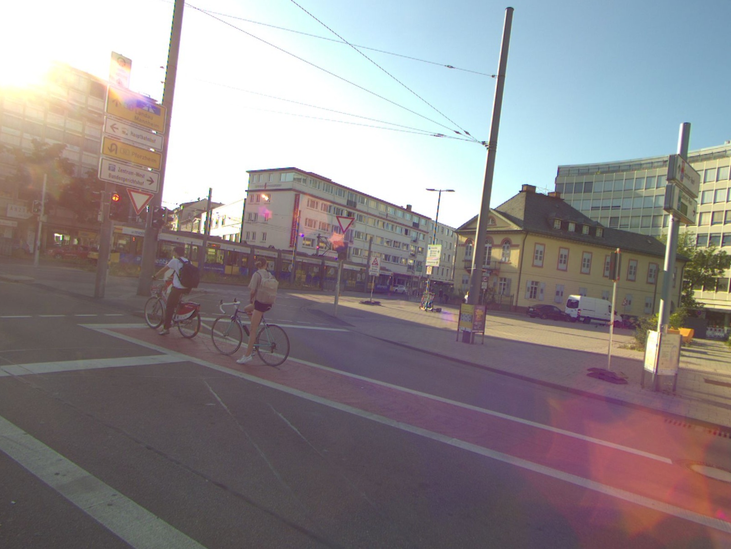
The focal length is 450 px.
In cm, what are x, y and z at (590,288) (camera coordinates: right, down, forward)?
(2703, 161, 5369)

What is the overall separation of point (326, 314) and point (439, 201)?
1784cm

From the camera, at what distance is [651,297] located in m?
56.8

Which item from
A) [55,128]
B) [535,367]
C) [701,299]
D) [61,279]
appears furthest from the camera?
[701,299]

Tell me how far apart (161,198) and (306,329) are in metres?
7.88

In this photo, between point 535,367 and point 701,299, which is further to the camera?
point 701,299

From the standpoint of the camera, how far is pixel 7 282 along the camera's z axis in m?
15.2

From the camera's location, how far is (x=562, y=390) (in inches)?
362

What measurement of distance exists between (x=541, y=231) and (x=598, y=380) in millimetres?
43427

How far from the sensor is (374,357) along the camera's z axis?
10049 mm

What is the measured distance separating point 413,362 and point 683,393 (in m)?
6.09

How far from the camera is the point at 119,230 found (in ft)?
100

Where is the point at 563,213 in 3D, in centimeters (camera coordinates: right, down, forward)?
(2473, -729, 5625)

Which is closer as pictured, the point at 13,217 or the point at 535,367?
the point at 535,367

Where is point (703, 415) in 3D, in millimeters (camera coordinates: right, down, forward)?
(6087, 2440, 7982)

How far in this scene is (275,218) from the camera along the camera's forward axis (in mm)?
67185

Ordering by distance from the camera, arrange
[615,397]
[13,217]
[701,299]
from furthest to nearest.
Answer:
[701,299], [13,217], [615,397]

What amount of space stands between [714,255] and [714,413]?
65.1 m

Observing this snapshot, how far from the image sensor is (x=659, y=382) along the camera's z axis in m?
9.80

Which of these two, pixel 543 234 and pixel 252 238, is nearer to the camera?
pixel 543 234

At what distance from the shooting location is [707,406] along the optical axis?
8848 mm

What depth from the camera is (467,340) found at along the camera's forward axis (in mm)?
14829

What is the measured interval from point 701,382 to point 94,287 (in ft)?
66.6
